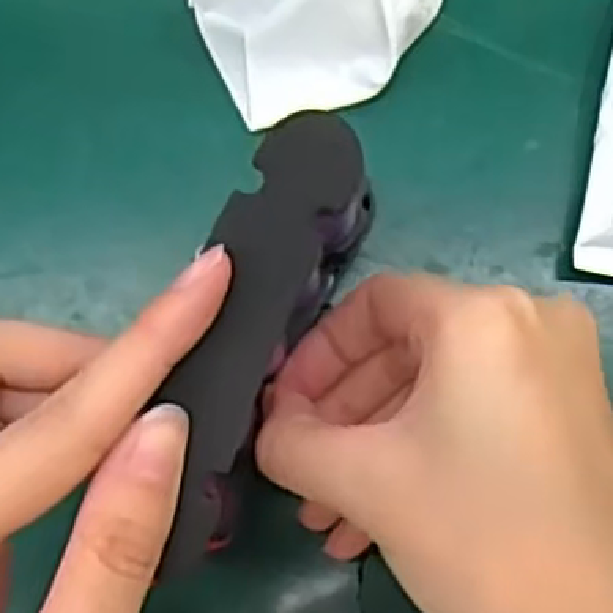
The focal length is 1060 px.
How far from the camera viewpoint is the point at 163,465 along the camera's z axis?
0.231m

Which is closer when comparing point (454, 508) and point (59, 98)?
point (454, 508)

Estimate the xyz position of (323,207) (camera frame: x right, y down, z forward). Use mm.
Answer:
(4, -23, 241)

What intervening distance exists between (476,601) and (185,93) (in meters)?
0.192

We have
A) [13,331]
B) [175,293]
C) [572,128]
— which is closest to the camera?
[175,293]

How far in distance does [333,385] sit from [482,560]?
7.9 centimetres

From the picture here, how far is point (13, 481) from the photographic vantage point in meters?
0.219

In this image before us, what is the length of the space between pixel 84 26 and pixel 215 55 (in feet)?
0.158

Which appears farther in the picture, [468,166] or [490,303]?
[468,166]

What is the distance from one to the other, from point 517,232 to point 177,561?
162mm

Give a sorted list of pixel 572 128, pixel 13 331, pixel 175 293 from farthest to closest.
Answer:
pixel 572 128, pixel 13 331, pixel 175 293

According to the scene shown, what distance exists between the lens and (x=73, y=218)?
0.349 metres

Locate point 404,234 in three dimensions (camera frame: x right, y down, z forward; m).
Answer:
(0.032, -0.024, 0.342)

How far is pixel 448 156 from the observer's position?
0.343 m

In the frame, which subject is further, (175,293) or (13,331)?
(13,331)

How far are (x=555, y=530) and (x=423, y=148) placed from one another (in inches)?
5.87

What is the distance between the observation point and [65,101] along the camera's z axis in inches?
13.96

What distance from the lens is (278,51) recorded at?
340mm

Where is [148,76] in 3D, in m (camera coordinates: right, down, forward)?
(-0.053, -0.077, 0.353)

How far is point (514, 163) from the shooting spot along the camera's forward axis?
1.118ft

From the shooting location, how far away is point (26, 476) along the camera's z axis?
220mm

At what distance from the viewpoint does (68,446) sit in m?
0.223
